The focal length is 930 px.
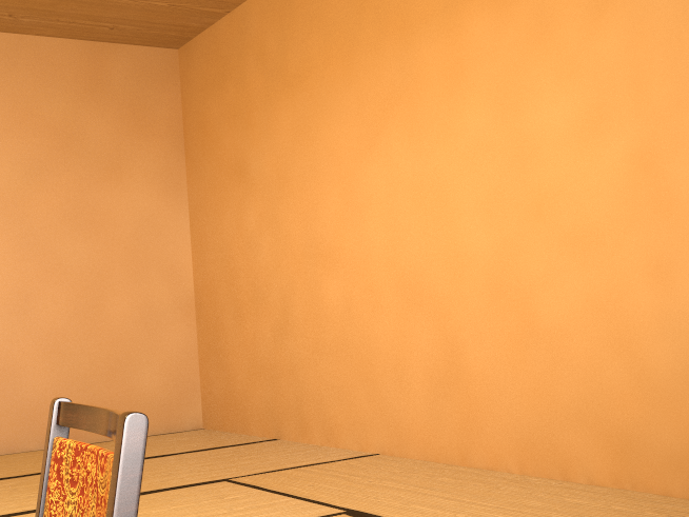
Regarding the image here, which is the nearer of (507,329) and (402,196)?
(507,329)

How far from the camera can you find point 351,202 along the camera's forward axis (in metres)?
4.53

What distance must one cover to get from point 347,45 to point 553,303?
176 centimetres

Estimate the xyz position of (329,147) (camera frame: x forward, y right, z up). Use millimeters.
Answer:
(4682, -78, 551)

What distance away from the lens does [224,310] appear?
18.7 ft

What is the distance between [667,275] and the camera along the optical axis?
10.0 feet

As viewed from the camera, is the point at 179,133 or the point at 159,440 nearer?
the point at 159,440

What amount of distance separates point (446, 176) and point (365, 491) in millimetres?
1347

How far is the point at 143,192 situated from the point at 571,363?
3380 millimetres

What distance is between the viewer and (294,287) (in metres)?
4.99

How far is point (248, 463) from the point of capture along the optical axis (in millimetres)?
4340

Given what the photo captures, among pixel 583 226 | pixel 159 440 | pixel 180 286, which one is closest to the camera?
pixel 583 226

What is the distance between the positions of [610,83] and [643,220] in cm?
48

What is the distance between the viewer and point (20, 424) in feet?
17.6

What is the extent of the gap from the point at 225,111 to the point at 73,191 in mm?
1065

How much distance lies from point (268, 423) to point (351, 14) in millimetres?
2293

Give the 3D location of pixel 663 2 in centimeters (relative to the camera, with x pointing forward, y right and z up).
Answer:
(306, 101, 81)

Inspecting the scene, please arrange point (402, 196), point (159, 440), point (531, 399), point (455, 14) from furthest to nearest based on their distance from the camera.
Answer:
point (159, 440) > point (402, 196) > point (455, 14) > point (531, 399)

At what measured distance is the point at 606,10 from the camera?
10.6ft

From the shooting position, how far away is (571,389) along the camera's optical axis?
340 cm

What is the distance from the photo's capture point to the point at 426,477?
3.68m

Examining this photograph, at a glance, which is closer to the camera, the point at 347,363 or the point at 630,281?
the point at 630,281

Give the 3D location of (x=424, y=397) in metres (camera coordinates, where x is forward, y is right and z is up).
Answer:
(4.10, 0.35, -0.61)
